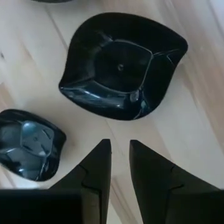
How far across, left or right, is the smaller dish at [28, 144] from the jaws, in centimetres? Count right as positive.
-9.2

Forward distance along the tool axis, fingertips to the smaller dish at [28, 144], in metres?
0.103

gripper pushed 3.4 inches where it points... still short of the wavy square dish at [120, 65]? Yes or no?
No.

